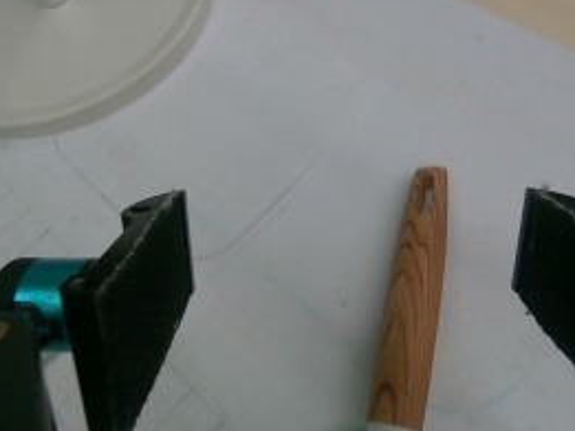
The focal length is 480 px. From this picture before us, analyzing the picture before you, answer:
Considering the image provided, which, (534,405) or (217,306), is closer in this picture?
(534,405)

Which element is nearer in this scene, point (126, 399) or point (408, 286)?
point (126, 399)

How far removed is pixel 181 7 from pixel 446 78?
16.7cm

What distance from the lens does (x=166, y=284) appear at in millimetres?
90

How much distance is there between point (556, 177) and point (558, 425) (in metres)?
0.11

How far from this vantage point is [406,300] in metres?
0.19

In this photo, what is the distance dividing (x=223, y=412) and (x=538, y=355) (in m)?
0.13

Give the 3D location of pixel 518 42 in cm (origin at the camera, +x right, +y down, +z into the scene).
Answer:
(13.2, -9.9, 26.4)

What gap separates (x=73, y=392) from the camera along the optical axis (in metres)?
0.22

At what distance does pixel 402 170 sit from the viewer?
24.0cm

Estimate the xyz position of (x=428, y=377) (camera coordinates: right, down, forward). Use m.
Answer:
(0.053, 0.061, 0.180)

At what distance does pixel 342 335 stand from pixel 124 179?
0.469 feet

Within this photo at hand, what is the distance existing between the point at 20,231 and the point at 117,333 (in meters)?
0.22

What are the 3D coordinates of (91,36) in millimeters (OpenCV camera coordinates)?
(-122, -112, 297)

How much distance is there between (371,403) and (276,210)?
101 mm

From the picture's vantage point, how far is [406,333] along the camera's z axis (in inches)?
7.27

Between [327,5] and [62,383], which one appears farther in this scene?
[327,5]

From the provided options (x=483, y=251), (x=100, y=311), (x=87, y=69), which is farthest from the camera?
(x=87, y=69)

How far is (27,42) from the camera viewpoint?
0.30m

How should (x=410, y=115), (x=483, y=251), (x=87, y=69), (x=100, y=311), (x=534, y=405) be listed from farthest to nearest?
(x=87, y=69), (x=410, y=115), (x=483, y=251), (x=534, y=405), (x=100, y=311)

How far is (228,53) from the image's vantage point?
0.29 metres

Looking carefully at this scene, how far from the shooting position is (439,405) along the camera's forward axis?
7.58 inches

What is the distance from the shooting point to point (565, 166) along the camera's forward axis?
228mm
